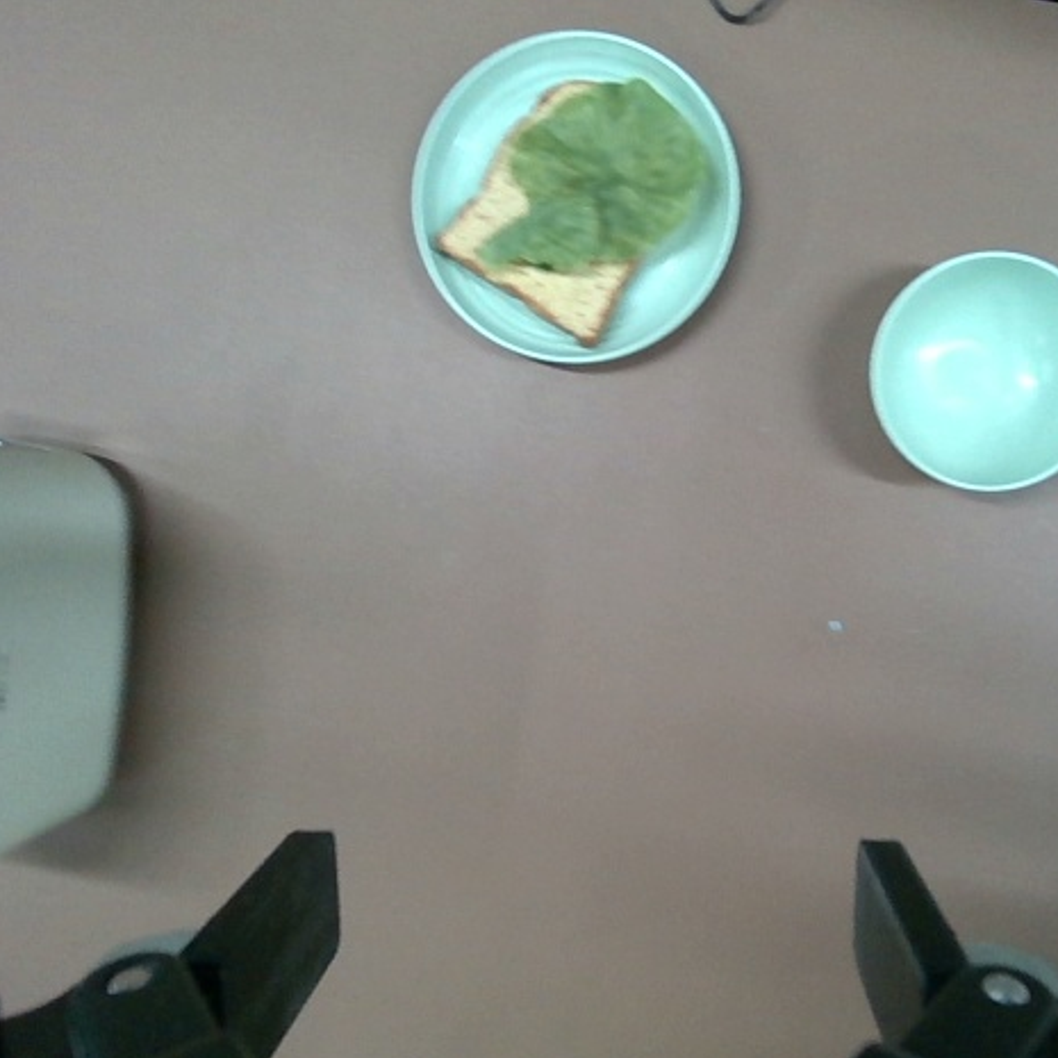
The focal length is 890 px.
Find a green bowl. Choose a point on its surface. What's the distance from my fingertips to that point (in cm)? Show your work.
Where the fingertips would meet: pixel (597, 887), depth: about 16.4 cm
Green bowl: pixel (993, 369), depth: about 54.4 cm
Forward = object depth - fingertip depth = 54.4 - 16.4 = 38.0 cm
Right of the fingertips: about 22.1 cm
Down from the fingertips: about -17.6 cm
Distance = sqrt(forward^2 + right^2 + down^2) = sqrt(38.0^2 + 22.1^2 + (-17.6)^2) = 47.4 cm
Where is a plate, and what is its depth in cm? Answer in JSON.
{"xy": [460, 176], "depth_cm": 55.4}
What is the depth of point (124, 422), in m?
0.593
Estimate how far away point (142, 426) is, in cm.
59.2
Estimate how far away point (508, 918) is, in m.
0.600
